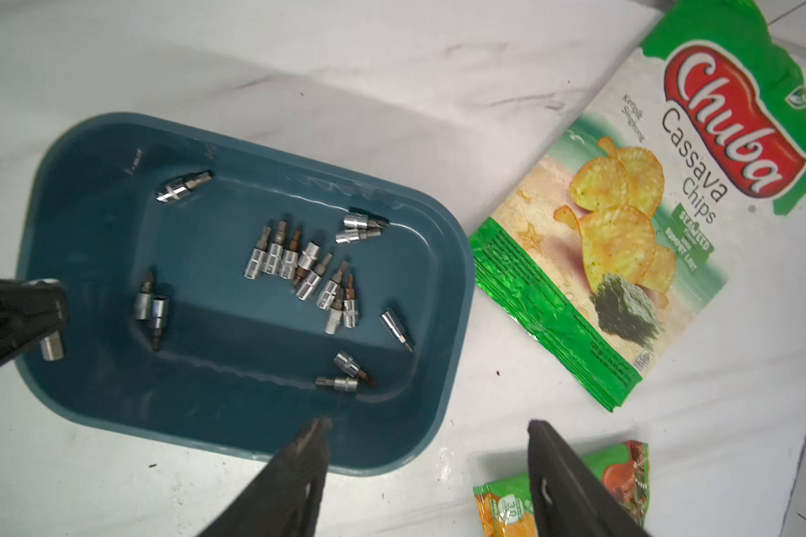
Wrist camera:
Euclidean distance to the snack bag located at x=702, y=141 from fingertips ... 30 cm
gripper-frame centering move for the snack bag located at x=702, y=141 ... 22 cm to the right and 6 cm up
